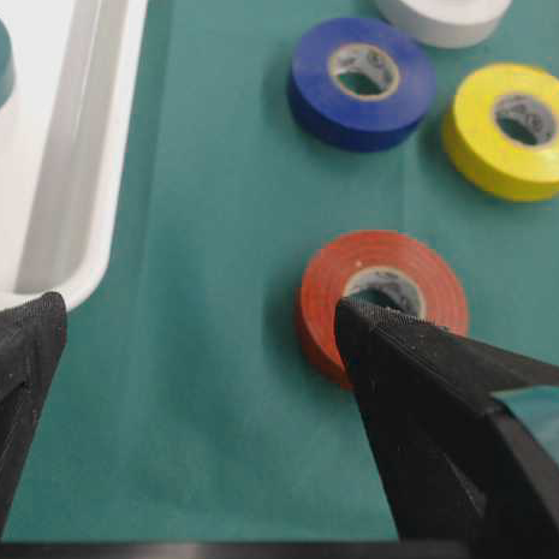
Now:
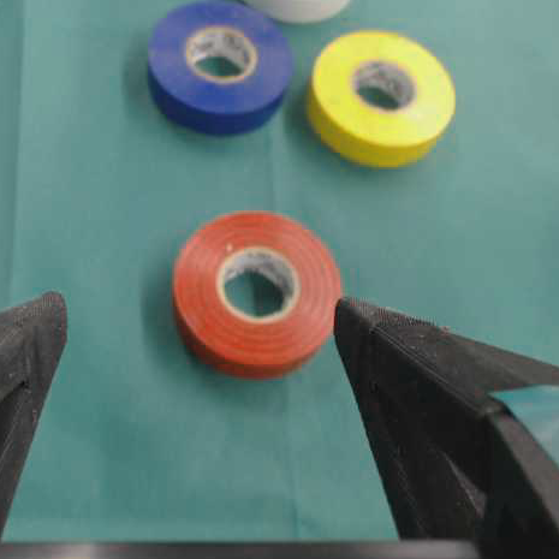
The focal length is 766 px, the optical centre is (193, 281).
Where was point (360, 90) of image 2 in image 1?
[498, 122]
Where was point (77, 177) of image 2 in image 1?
[212, 178]
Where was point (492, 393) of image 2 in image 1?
on the gripper
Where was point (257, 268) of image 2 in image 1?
[382, 287]
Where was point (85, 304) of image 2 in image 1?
[210, 303]
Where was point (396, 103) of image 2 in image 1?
[534, 139]
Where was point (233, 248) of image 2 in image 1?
[361, 264]
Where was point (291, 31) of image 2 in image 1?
[433, 56]
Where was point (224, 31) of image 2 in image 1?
[368, 49]
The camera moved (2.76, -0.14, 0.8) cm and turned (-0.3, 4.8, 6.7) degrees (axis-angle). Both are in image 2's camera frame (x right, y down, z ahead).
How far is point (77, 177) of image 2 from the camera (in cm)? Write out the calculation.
Same point in image 1: (212, 178)
Lens distortion: small
Without the rotation = (212, 178) rotated by (0.3, -4.8, -6.7) degrees = (135, 176)
Shift in x = 135 - 77 = 58 px
Pixels from centre = 135 - 193 = -58 px
Depth = (focal length * move right - pixels from centre * move ahead) / shift = (766 * 2.76 - (-58) * 0.8) / 58 = (2114.16 - (-46.4)) / 58 = 2160.56 / 58 = 37.3 cm
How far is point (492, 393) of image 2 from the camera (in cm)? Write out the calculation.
Same point in image 1: it moves with the camera, so can't triangulate
Depth by eye ≈ 10.2 cm
